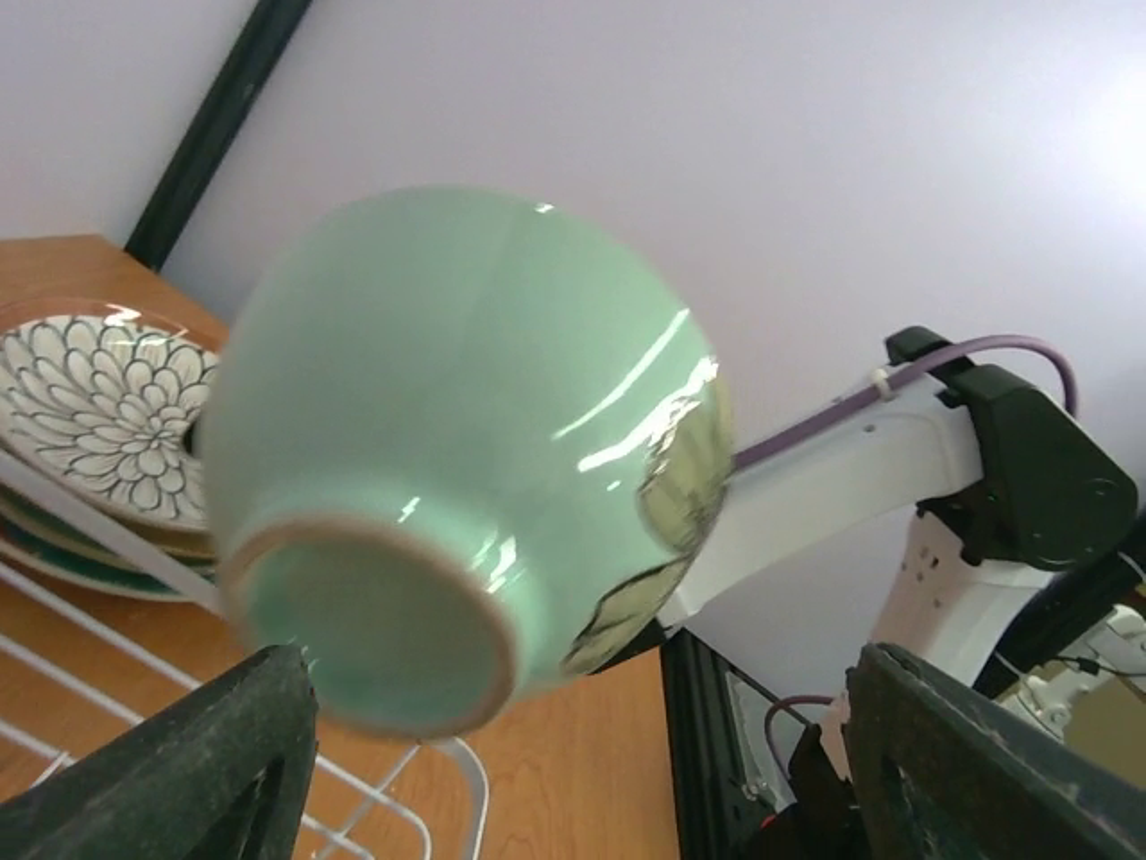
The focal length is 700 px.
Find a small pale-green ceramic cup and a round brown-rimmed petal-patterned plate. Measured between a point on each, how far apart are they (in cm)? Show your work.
Small pale-green ceramic cup: pixel (468, 425), depth ≈ 10.8 cm
Round brown-rimmed petal-patterned plate: pixel (104, 384), depth ≈ 44.0 cm
Gap across the image ≈ 28.0 cm
Depth gap = 44.0 − 10.8 = 33.2 cm
Total distance = √(gap across the image² + depth gap²) = √(28.0² + 33.2²) = 43.4 cm
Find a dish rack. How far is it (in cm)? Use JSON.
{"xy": [149, 559], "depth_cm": 26.9}
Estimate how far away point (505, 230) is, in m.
0.12
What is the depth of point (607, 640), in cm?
13.1
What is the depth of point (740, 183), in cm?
67.8
